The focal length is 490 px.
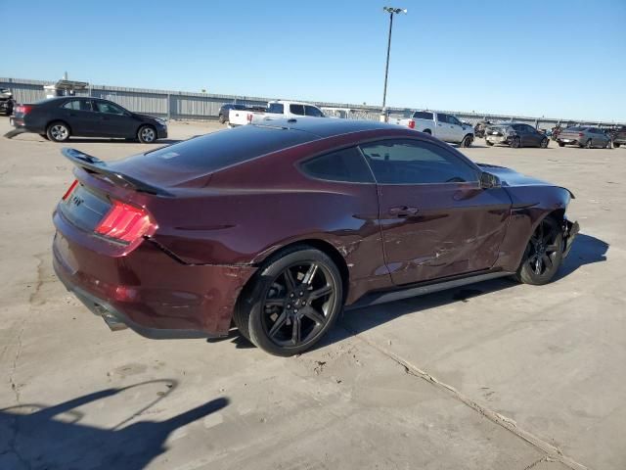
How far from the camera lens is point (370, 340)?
3.68 m

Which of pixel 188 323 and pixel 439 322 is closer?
pixel 188 323

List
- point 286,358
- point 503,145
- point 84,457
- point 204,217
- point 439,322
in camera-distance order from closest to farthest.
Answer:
point 84,457 < point 204,217 < point 286,358 < point 439,322 < point 503,145

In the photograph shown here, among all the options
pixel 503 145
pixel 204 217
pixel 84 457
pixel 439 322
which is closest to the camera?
pixel 84 457

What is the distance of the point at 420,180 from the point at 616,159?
84.8 ft

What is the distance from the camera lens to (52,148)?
13.5 meters

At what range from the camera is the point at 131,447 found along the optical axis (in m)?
2.43

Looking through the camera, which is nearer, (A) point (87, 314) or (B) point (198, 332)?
(B) point (198, 332)

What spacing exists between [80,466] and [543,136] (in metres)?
32.0

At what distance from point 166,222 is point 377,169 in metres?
1.67

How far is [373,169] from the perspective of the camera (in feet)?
12.0

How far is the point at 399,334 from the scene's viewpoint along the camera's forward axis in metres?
3.80

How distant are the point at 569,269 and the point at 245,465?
483cm

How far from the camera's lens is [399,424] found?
275 centimetres

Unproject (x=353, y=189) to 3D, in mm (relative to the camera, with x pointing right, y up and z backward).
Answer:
(285, 320, -3465)

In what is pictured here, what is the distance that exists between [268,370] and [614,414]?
2.12m

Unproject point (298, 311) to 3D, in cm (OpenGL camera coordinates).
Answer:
(-10, -52, -333)

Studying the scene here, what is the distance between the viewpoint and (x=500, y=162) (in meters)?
18.4

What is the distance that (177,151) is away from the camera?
3709 millimetres

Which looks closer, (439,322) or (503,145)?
(439,322)

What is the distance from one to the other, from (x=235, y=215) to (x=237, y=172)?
12.9 inches

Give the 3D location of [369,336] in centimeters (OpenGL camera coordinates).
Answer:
(43, -77, -374)

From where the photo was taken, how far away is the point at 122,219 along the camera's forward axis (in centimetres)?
279
